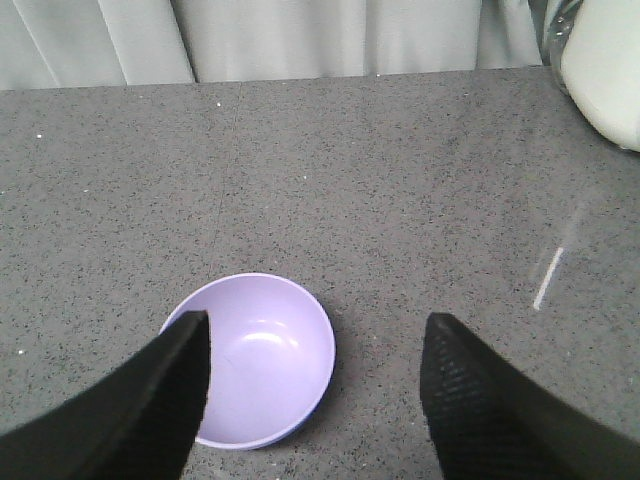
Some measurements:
[INFO] the spot at pixel column 75, row 59 distance to camera: 65.6 cm
[INFO] the spot at pixel column 61, row 264 range from camera: 48.9 cm
[INFO] farther item, the spot at pixel column 21, row 286 vs the spot at pixel column 202, row 55: The spot at pixel column 202, row 55
[INFO] Euclidean distance the spot at pixel column 527, row 182 to the spot at pixel column 202, row 55: 44.1 cm
[INFO] the spot at pixel column 586, row 166 to the spot at pixel column 75, row 59 straight line: 64.1 cm
[INFO] lens-to-spot at pixel column 527, row 182 distance: 53.0 cm
[INFO] distance from the spot at pixel column 131, row 170 to the spot at pixel column 61, row 264: 13.6 cm
[INFO] the spot at pixel column 131, row 170 observed depth: 57.2 cm
